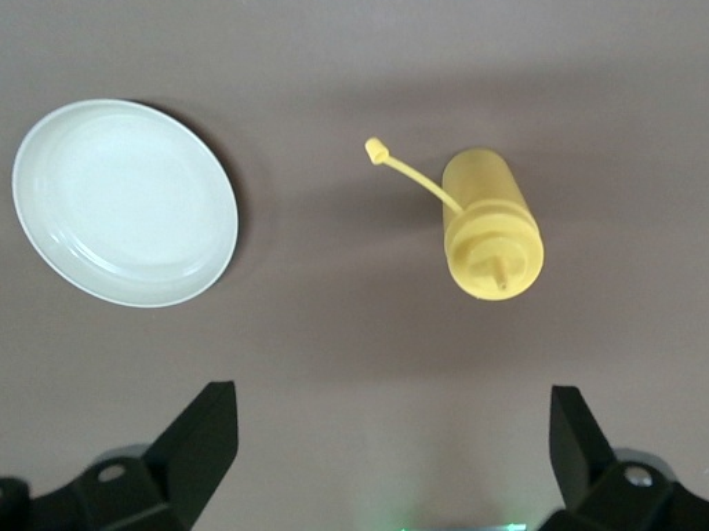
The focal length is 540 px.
**Does the left side of the frame lie nearer to the cream-white plate located at x=124, y=204 than the right side does?**
Yes

**Which half of a mirrored copy of this photo contains the yellow squeeze bottle located at x=493, y=233, right or left?**
Left

